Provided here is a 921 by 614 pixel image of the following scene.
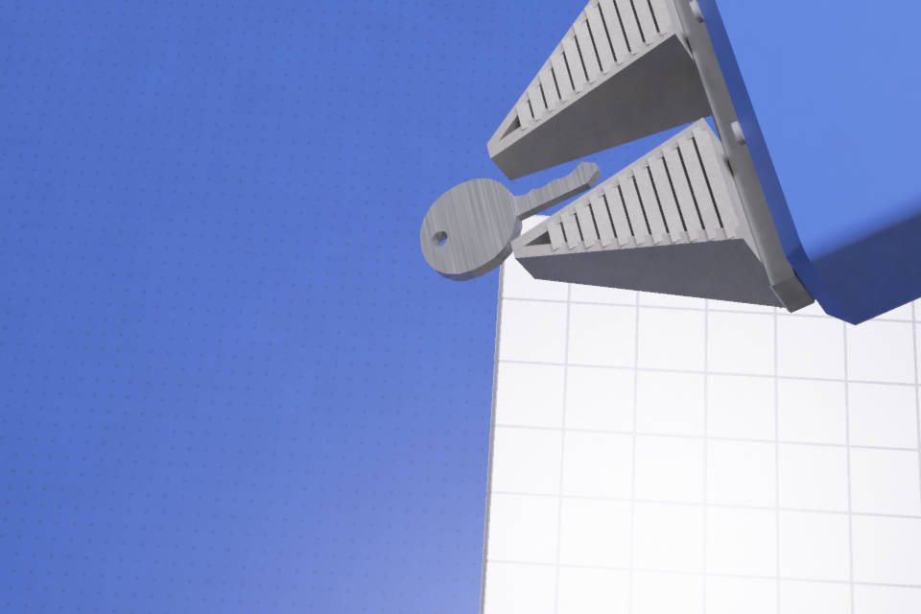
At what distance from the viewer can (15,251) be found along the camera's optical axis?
61.07 inches

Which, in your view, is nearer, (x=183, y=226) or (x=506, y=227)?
(x=506, y=227)

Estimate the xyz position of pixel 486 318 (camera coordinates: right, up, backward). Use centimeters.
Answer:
(2.1, -0.9, -152.7)

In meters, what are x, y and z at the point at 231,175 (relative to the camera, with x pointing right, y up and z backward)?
(-0.187, 0.108, -1.583)

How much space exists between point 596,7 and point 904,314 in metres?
0.377

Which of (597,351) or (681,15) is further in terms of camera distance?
(597,351)

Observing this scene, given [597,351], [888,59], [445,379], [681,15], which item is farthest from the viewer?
[445,379]

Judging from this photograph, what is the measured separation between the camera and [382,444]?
1.480 m

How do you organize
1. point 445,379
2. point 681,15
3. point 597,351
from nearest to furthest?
point 681,15 → point 597,351 → point 445,379

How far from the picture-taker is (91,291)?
1.536 m

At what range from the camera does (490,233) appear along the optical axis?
0.419m

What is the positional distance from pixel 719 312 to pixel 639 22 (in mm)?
359

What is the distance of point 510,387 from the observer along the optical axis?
748mm

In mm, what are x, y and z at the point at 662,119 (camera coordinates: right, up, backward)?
(44, 41, -424)

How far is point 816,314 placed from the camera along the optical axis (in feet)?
2.499

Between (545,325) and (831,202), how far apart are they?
1.306ft

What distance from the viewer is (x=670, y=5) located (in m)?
0.413

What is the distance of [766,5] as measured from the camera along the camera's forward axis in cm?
39.2

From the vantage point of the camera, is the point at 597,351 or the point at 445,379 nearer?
the point at 597,351

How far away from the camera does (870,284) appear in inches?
14.68

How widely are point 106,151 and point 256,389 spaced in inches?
9.92

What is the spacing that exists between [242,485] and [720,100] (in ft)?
3.612

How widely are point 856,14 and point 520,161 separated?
0.274 ft
